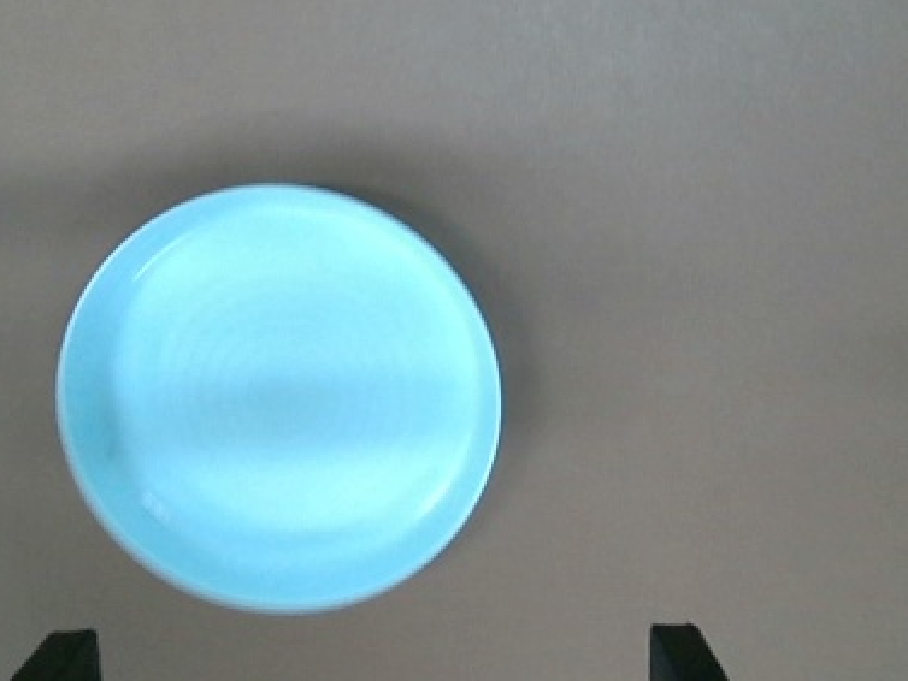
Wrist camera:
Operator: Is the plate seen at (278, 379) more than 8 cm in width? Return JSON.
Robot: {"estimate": true}
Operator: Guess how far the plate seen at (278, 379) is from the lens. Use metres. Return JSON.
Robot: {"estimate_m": 0.40}
